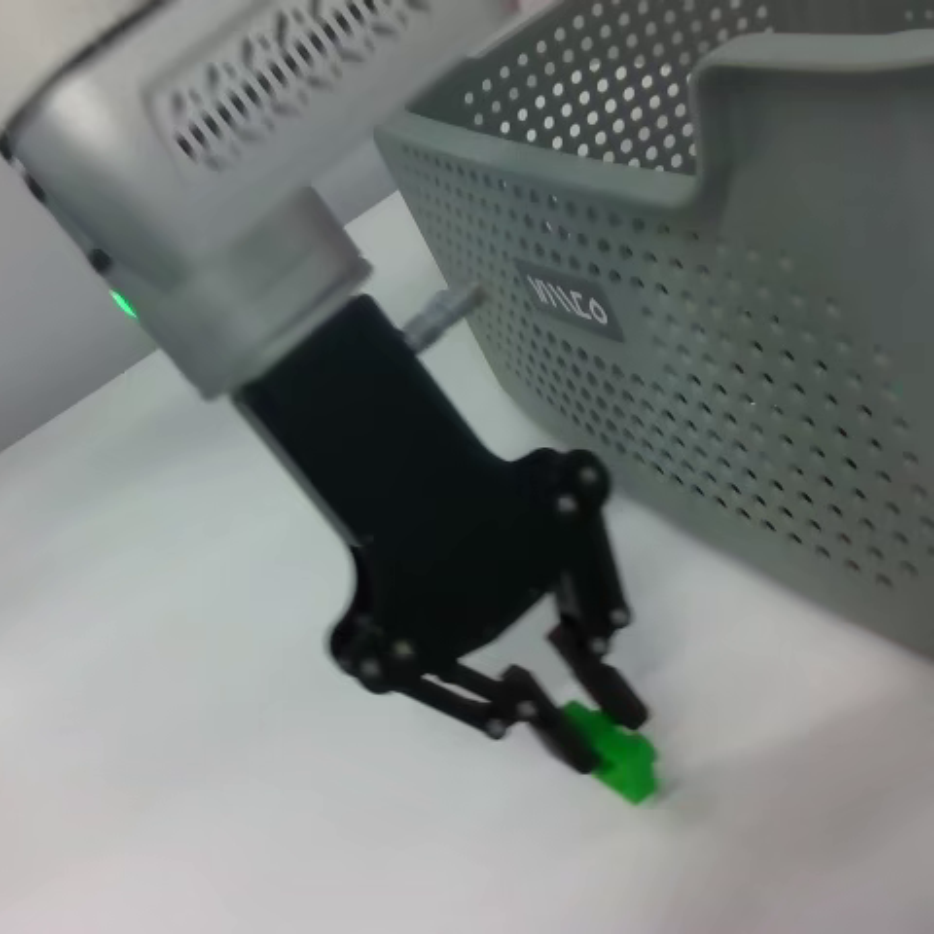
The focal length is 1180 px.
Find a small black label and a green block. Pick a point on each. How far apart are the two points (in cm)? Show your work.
Small black label: at (565, 304), depth ≈ 37.4 cm
Green block: at (613, 752), depth ≈ 32.8 cm
Difference across the image ≈ 13.1 cm
Depth difference = 37.4 − 32.8 = 4.6 cm
Straight-line distance = √(difference across the image² + depth difference²) = √(13.1² + 4.6²) = 13.9 cm
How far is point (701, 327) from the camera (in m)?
0.31
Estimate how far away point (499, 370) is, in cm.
51.2
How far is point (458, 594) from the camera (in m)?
0.28
